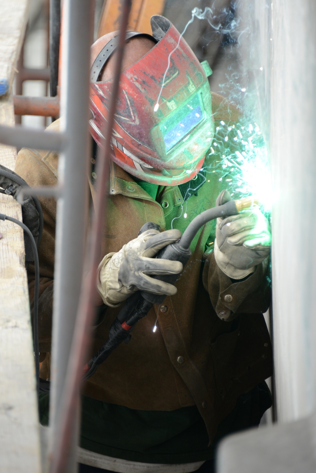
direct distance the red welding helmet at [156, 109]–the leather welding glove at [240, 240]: 0.31 meters
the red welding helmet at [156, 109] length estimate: 0.33 meters
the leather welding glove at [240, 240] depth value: 1.17 meters
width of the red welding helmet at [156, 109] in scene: 0.23 meters
